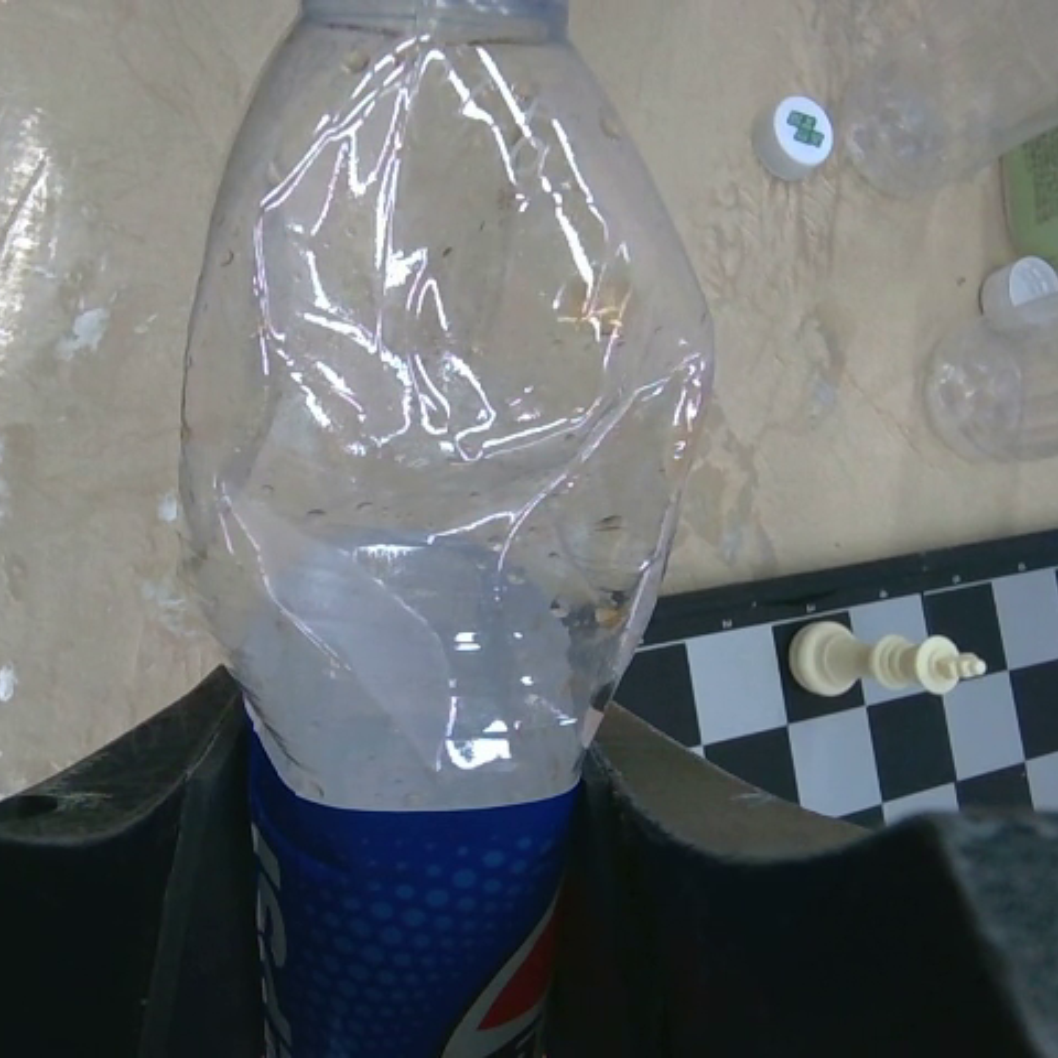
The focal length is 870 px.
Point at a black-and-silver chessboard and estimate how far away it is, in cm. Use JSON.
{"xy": [873, 759], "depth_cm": 31.3}
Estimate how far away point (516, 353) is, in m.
0.07
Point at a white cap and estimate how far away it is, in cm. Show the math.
Pixel: (792, 131)
Endpoints: (760, 160), (828, 115)
Span in the image = sqrt((828 - 760)**2 + (160 - 115)**2) = 82 px
Physical span ~ 3.4 cm
Depth = focal length * physical span / span in the image = 870 * 3.4 / 82 = 36.1 cm
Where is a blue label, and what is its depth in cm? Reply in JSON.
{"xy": [404, 920], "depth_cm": 8.5}
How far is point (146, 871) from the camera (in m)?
0.06
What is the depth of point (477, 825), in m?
0.08
